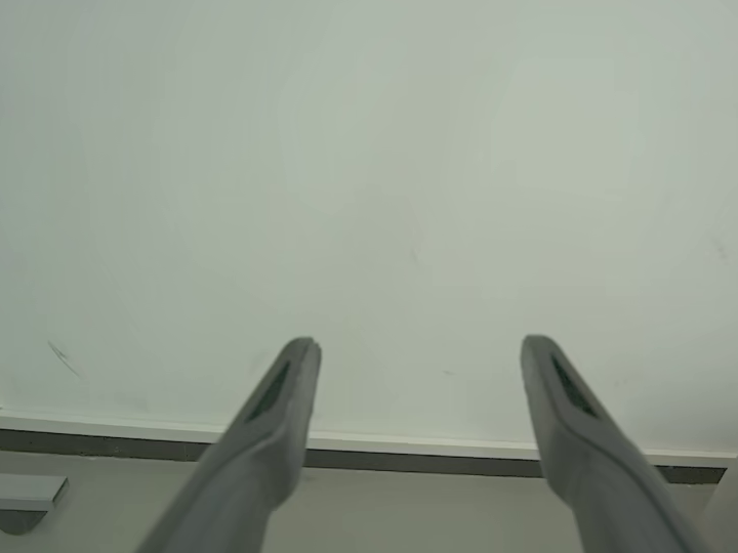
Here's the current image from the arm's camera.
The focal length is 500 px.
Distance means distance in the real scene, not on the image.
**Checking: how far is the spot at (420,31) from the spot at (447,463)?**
25 in

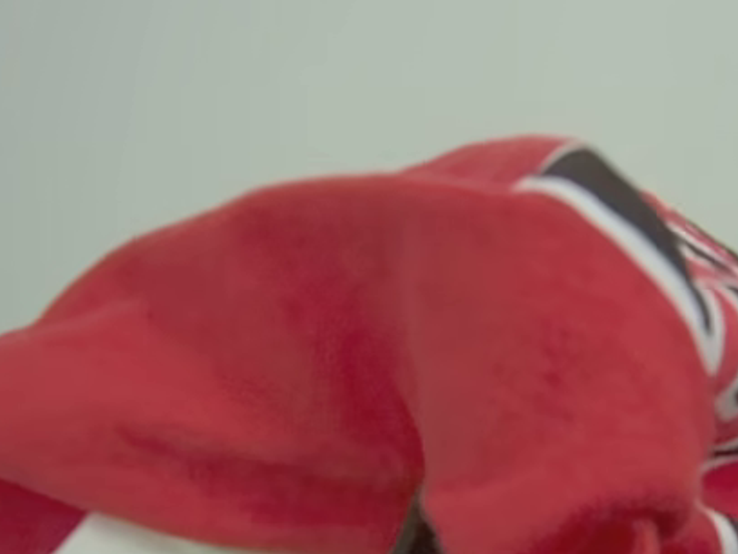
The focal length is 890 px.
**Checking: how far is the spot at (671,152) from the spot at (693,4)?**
4 in

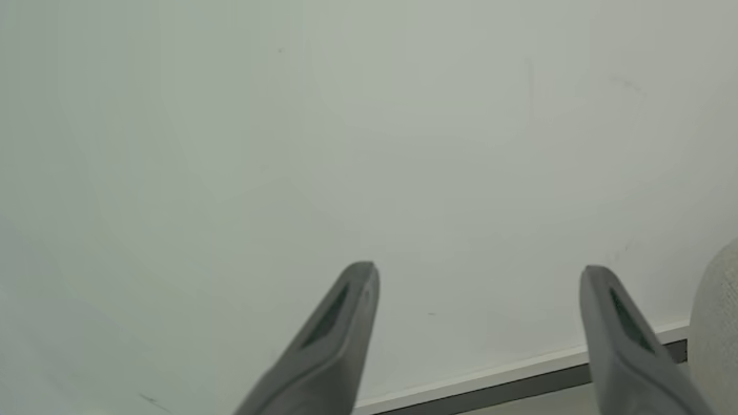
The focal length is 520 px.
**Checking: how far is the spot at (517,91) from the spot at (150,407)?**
33 in

